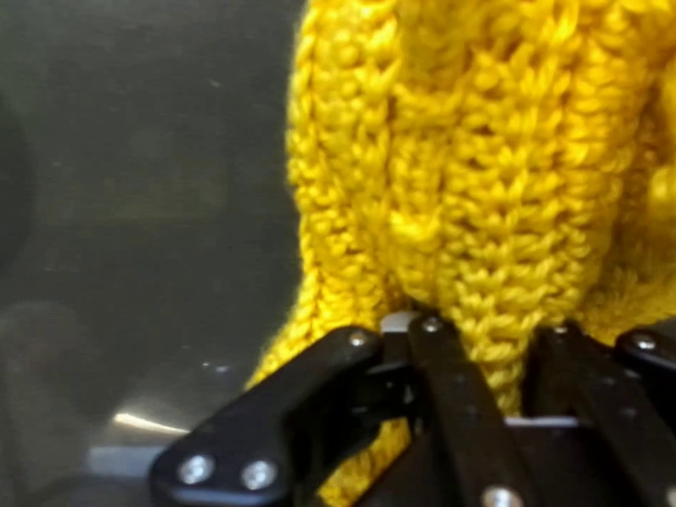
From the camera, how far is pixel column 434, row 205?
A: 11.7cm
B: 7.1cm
A
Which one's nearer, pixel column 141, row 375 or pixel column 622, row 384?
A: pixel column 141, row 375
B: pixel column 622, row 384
B
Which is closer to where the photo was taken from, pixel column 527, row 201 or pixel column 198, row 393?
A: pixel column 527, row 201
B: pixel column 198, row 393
A
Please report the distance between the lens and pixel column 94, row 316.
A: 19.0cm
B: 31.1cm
A
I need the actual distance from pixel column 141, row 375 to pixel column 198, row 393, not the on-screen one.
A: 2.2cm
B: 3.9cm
A
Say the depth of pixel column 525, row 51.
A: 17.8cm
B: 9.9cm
B
